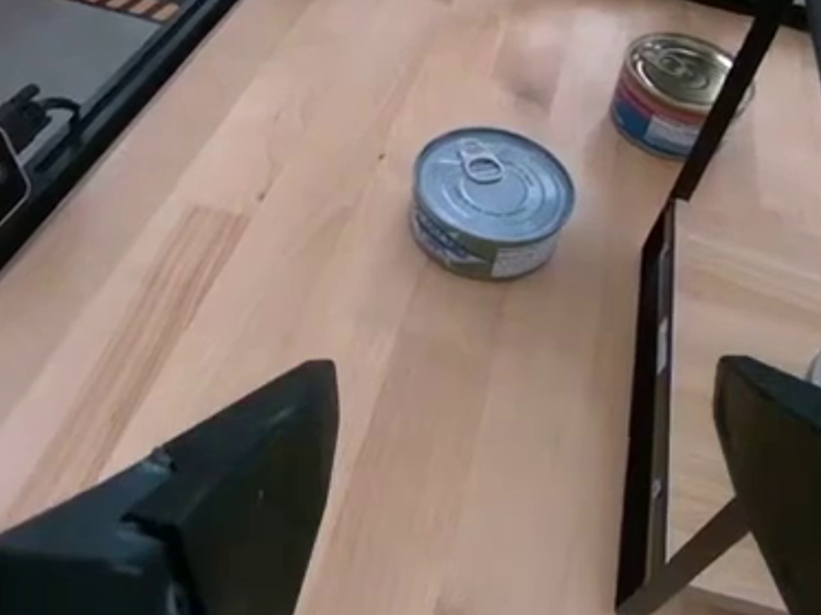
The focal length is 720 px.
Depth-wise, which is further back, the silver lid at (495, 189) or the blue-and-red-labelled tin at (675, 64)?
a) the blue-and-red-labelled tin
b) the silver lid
a
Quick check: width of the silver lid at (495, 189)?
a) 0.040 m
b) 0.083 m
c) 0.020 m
b
